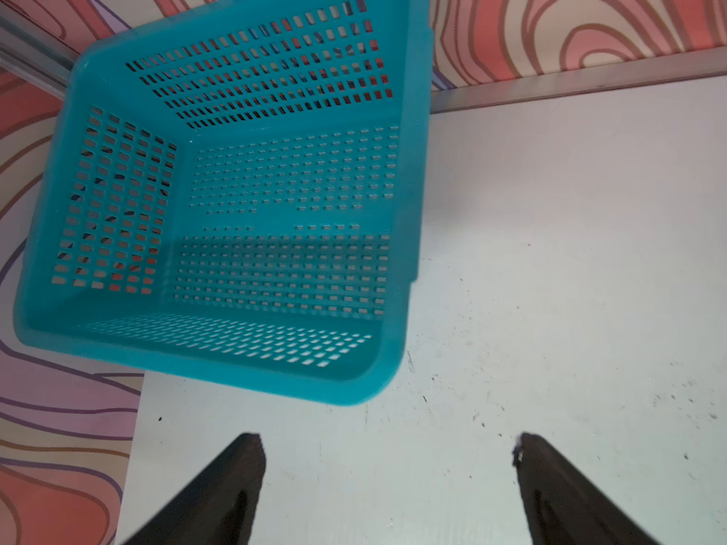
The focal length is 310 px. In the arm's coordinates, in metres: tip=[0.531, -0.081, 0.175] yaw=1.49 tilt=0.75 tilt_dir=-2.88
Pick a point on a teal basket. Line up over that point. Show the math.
Teal basket: pixel (237, 375)
Going straight down, the gripper lands at: (447, 392)
Offset right in the image ≈ -0.108 m
Offset up in the image ≈ 0.016 m
Image right, in the arm's axes = (cos(yaw), sin(yaw)) = (cos(1.49), sin(1.49)) = (0.081, 0.997)
Image up, in the arm's axes = (-sin(yaw), cos(yaw)) = (-0.997, 0.081)
Move = offset right * image right + offset up * image up = -0.108 * (0.081, 0.997) + 0.016 * (-0.997, 0.081) = (-0.025, -0.106) m
New position = tip + move = (0.531, -0.081) + (-0.025, -0.106) = (0.506, -0.187) m
Distance to move = sqrt((-0.025)^2 + (-0.106)^2) = 0.109 m
Already lined up (within 0.02 m)? 0.109 >= 0.02, so no
